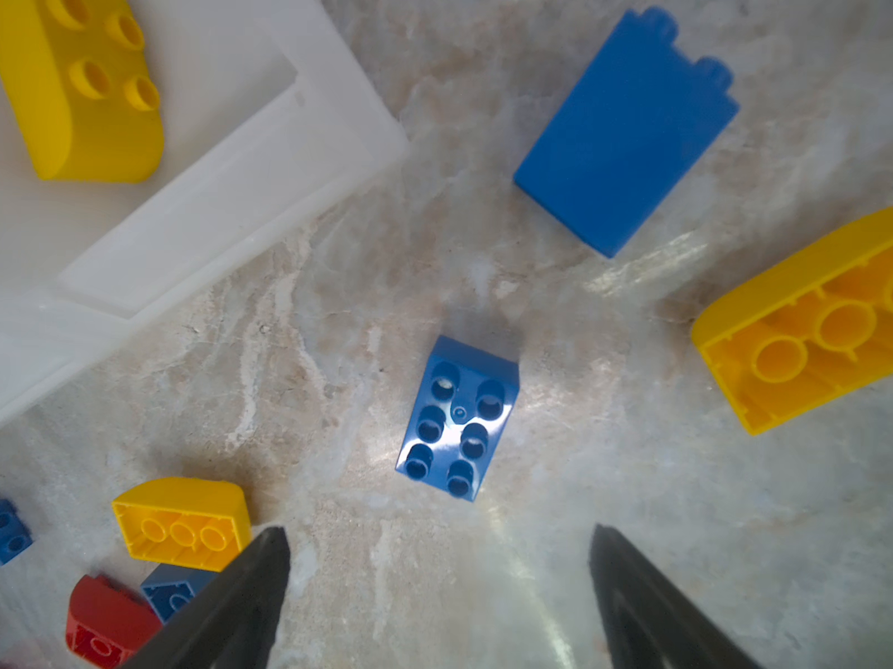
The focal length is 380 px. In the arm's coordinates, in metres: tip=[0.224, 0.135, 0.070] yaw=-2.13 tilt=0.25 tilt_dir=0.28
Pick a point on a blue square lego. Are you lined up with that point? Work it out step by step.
Blue square lego: pixel (469, 388)
Going straight down, the gripper lands at: (471, 457)
Gap right in the image ≈ -0.002 m
Gap up in the image ≈ 0.024 m
Image right, in the arm's axes = (cos(yaw), sin(yaw)) = (cos(-2.13), sin(-2.13)) = (-0.531, -0.848)
Image up, in the arm's axes = (-sin(yaw), cos(yaw)) = (0.848, -0.531)
Move = gap right × image right + gap up × image up = -0.002 × (-0.531, -0.848) + 0.024 × (0.848, -0.531) = (0.021, -0.011) m
Goal = tip + move = (0.224, 0.135) + (0.021, -0.011) = (0.245, 0.124) m
Distance to move = √(0.021² + (-0.011)²) = 0.024 m
Lined up (within 0.02 m)? 0.024 ≥ 0.02, so no
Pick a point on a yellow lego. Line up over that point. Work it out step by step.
Yellow lego: pixel (889, 289)
Going straight down, the gripper lands at: (471, 457)
Gap right in the image ≈ 0.106 m
Gap up in the image ≈ 0.059 m
Image right, in the arm's axes = (cos(yaw), sin(yaw)) = (cos(-2.13), sin(-2.13)) = (-0.531, -0.848)
Image up, in the arm's axes = (-sin(yaw), cos(yaw)) = (0.848, -0.531)
Move = gap right × image right + gap up × image up = 0.106 × (-0.531, -0.848) + 0.059 × (0.848, -0.531) = (-0.006, -0.121) m
Goal = tip + move = (0.224, 0.135) + (-0.006, -0.121) = (0.218, 0.014) m
Distance to move = √((-0.006)² + (-0.121)²) = 0.121 m
Lined up to begin with (within 0.02 m)? 0.121 ≥ 0.02, so no
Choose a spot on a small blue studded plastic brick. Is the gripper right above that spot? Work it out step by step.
Small blue studded plastic brick: pixel (172, 586)
Going straight down, the gripper lands at: (471, 457)
Gap right in the image ≈ -0.152 m
Gap up in the image ≈ -0.094 m
Image right, in the arm's axes = (cos(yaw), sin(yaw)) = (cos(-2.13), sin(-2.13)) = (-0.531, -0.848)
Image up, in the arm's axes = (-sin(yaw), cos(yaw)) = (0.848, -0.531)
Move = gap right × image right + gap up × image up = -0.152 × (-0.531, -0.848) + (-0.094) × (0.848, -0.531) = (0.001, 0.179) m
Goal = tip + move = (0.224, 0.135) + (0.001, 0.179) = (0.225, 0.314) m
Distance to move = √(0.001² + 0.179²) = 0.179 m
Lined up (within 0.02 m)? 0.179 ≥ 0.02, so no
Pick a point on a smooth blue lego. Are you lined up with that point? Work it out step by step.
Smooth blue lego: pixel (648, 107)
Going straight down, the gripper lands at: (471, 457)
Gap right in the image ≈ 0.039 m
Gap up in the image ≈ 0.098 m
Image right, in the arm's axes = (cos(yaw), sin(yaw)) = (cos(-2.13), sin(-2.13)) = (-0.531, -0.848)
Image up, in the arm's axes = (-sin(yaw), cos(yaw)) = (0.848, -0.531)
Move = gap right × image right + gap up × image up = 0.039 × (-0.531, -0.848) + 0.098 × (0.848, -0.531) = (0.062, -0.085) m
Goal = tip + move = (0.224, 0.135) + (0.062, -0.085) = (0.286, 0.050) m
Distance to move = √(0.062² + (-0.085)²) = 0.105 m
Lined up (within 0.02 m)? 0.105 ≥ 0.02, so no
